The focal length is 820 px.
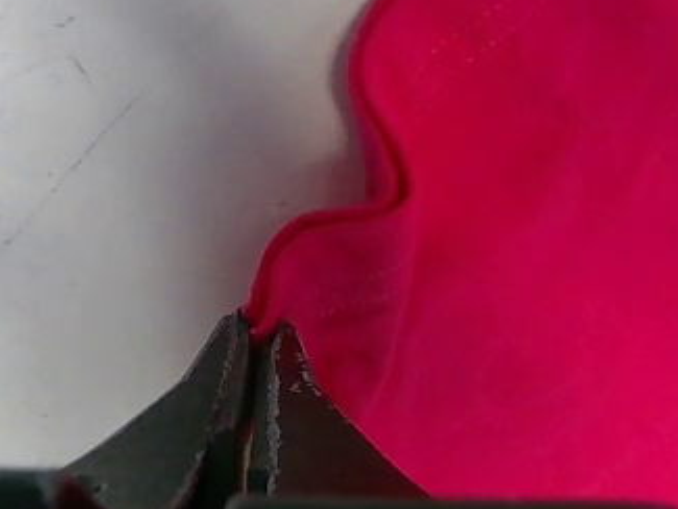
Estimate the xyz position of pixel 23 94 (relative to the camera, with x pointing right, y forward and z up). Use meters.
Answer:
(-0.053, 0.135, 0.027)

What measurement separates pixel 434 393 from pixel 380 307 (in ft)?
0.110

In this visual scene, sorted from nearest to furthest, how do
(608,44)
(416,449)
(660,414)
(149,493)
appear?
(149,493) < (608,44) < (416,449) < (660,414)

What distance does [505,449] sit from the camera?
0.729 ft

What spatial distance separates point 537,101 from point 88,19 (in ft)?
0.285

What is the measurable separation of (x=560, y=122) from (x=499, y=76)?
1.9cm

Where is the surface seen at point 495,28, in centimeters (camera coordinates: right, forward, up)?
(2.9, 15.1, 4.2)

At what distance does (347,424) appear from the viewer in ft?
0.313

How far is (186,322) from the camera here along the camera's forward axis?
17.1 centimetres

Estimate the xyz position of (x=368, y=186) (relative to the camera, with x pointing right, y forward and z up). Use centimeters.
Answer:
(0.6, 16.4, 1.4)

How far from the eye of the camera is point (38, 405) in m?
0.173

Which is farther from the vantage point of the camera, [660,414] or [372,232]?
[660,414]

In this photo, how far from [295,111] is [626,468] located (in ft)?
0.517

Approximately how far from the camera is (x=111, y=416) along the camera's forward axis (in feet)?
0.592

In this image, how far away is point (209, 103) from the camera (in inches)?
5.71

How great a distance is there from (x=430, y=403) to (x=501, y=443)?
0.029 m

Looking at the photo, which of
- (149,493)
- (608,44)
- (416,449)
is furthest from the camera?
(416,449)

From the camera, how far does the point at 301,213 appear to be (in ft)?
0.537

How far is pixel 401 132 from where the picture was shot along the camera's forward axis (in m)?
0.159

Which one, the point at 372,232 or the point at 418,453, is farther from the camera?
the point at 418,453

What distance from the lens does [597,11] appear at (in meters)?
0.156

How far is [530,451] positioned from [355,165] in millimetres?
108

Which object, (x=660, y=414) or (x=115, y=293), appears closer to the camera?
(x=115, y=293)
